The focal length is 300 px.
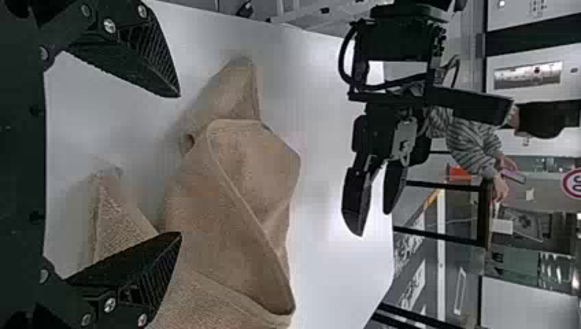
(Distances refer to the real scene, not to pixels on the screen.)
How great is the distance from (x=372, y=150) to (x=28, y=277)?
0.342 metres

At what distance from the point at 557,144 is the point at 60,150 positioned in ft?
31.545

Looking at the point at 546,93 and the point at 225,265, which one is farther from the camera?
the point at 546,93

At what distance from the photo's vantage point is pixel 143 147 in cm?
25.5

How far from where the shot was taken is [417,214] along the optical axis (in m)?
4.156

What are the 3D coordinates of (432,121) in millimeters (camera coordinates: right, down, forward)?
(858, -262, 1853)

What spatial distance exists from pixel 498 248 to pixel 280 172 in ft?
31.189

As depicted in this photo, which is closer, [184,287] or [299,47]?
[184,287]

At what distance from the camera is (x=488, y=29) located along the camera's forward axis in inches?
293.03

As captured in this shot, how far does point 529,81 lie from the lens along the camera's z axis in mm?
7475

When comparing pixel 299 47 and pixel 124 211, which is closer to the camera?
pixel 124 211

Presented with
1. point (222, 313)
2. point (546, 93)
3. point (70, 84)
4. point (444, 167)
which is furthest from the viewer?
point (546, 93)

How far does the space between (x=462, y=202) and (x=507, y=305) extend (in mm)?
4035

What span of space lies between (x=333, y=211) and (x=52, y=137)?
1.346ft

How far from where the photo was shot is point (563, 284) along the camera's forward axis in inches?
275.69

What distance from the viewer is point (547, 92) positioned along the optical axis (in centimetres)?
723.3

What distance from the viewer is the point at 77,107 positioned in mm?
218

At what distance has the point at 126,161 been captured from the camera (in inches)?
9.59

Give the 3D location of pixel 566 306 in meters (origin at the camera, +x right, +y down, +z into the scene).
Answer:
(6.323, 3.334, 6.904)

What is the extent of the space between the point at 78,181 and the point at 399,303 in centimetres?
401.4

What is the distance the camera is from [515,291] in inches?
294.81

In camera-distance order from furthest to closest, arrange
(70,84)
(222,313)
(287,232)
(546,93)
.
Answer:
(546,93) > (287,232) > (222,313) > (70,84)

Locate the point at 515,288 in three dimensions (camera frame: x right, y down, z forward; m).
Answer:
(5.622, 3.191, 7.501)
